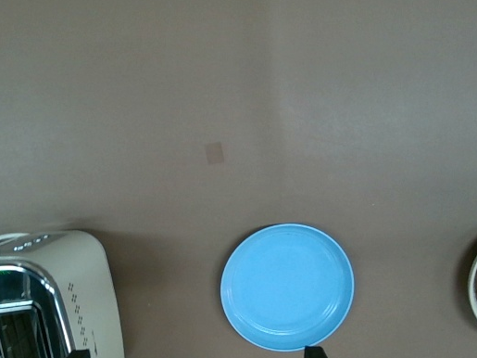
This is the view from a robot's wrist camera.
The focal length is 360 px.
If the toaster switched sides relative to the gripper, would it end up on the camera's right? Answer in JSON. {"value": "yes"}
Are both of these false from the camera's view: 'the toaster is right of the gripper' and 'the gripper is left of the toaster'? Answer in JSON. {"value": "yes"}
